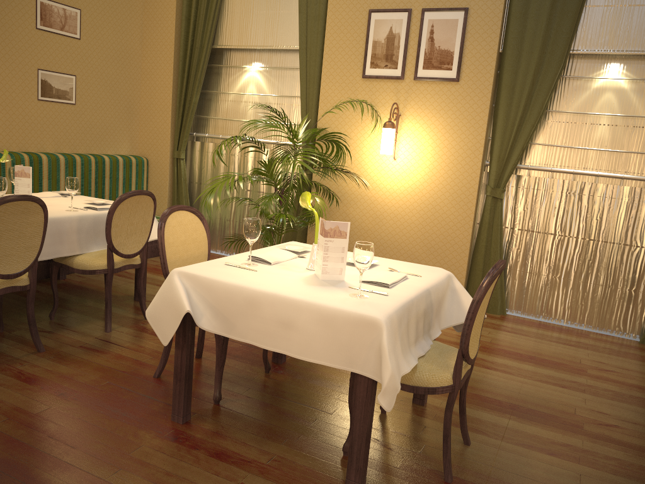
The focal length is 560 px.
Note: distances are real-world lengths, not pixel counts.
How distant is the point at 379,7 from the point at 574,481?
4.23 meters

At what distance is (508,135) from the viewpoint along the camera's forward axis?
15.8 ft

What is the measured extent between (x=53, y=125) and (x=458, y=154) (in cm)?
396

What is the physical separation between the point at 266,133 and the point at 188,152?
1.07 m

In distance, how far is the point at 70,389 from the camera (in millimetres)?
2896

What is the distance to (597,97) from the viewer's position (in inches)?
183

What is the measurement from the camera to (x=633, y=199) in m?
4.59

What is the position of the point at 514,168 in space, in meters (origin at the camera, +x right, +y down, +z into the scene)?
(1.67, -0.64, 4.85)

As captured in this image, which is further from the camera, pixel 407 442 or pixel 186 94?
pixel 186 94

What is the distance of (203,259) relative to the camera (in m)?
3.29

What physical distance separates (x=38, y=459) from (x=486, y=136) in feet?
13.6

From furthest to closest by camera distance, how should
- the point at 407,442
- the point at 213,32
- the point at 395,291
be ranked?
the point at 213,32
the point at 407,442
the point at 395,291

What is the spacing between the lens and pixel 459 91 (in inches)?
194

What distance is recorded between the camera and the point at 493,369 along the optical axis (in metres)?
3.71

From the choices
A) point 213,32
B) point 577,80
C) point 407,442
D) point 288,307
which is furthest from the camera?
point 213,32

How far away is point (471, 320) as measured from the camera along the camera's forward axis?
2242 millimetres

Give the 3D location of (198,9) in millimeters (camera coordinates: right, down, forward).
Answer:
(-1349, -2537, 6090)

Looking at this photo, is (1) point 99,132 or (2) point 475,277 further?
(1) point 99,132

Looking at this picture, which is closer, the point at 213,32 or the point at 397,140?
the point at 397,140

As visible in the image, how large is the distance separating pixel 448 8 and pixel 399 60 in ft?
1.96

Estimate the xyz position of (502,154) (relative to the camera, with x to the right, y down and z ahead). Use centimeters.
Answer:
(156, -76, 484)

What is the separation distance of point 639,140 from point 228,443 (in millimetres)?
4034

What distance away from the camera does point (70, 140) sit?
5.78 m
